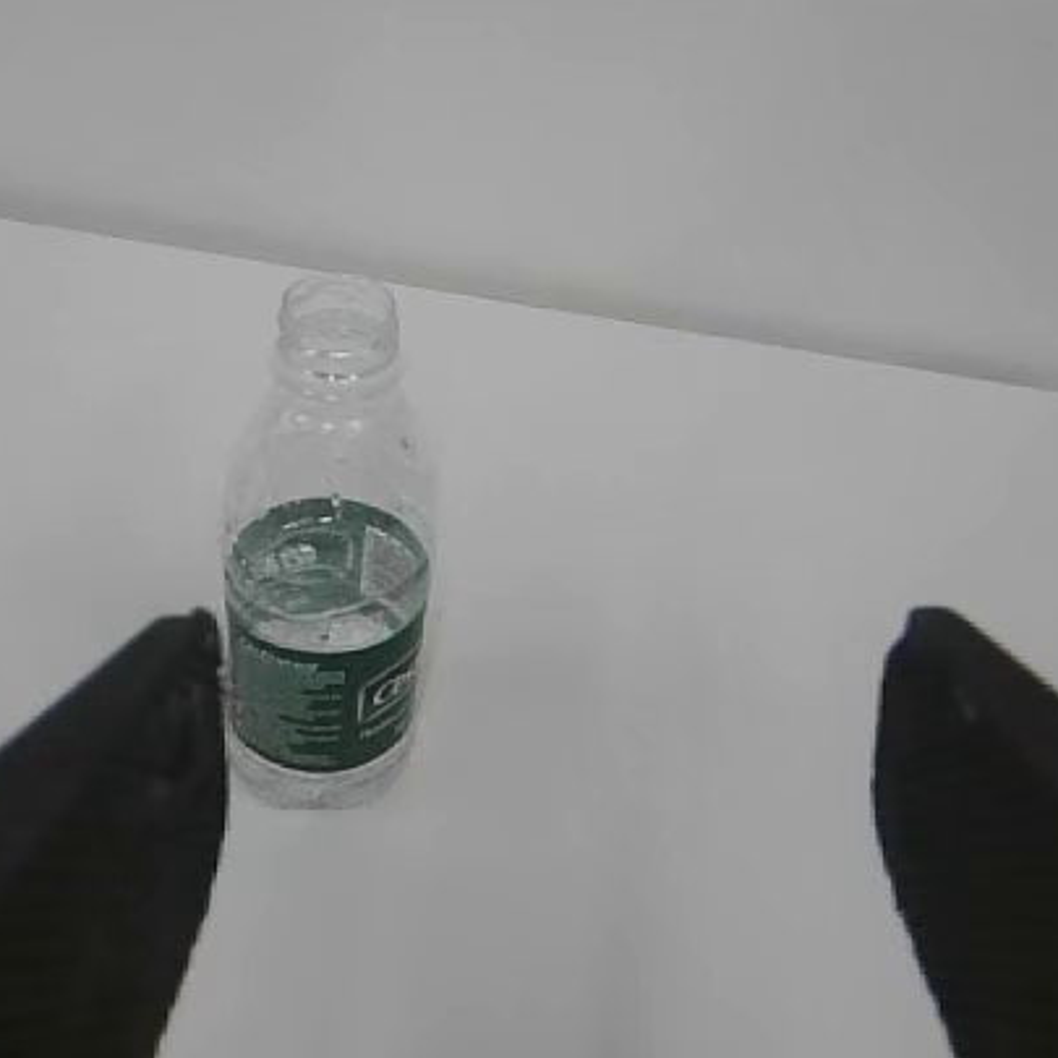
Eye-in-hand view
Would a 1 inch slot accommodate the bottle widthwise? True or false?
false
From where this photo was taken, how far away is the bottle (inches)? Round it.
13 inches
